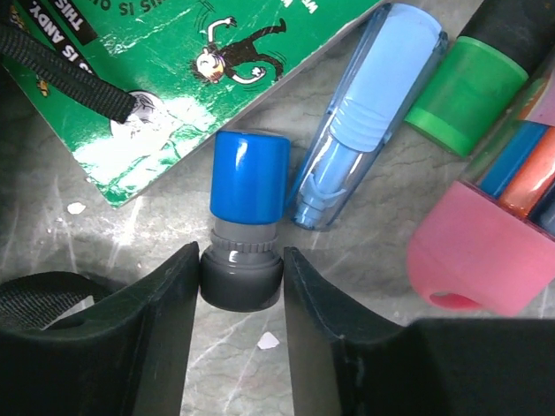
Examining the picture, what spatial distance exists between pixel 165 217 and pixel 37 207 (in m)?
0.060

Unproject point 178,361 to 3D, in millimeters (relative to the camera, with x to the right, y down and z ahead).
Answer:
(-28, 43, 105)

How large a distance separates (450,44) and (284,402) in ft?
0.567

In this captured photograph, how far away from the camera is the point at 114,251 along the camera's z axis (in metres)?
0.171

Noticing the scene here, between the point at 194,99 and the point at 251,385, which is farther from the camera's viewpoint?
the point at 251,385

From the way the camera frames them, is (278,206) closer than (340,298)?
No

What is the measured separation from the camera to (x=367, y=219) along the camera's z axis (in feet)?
0.528

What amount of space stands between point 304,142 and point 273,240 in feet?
0.136

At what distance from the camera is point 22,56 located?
10.7 cm

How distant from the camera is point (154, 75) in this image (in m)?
0.127

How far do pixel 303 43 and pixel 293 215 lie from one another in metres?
0.063

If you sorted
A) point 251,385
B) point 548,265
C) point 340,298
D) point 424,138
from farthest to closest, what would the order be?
point 251,385 → point 424,138 → point 548,265 → point 340,298

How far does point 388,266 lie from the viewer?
16.6 centimetres

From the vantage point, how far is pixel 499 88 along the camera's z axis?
0.129m

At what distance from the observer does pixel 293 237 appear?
165 mm

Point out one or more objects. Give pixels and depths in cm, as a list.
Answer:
- green marker (475,79): 12.9 cm
- pink pen case (492,252): 12.1 cm
- light blue pen (368,111): 13.5 cm
- bag strap (42,62): 10.9 cm
- green book (166,67): 12.6 cm
- blue-capped stick (248,185): 13.2 cm

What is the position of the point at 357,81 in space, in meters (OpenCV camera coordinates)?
(0.027, -0.044, 0.133)

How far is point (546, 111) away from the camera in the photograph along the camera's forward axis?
4.65 inches
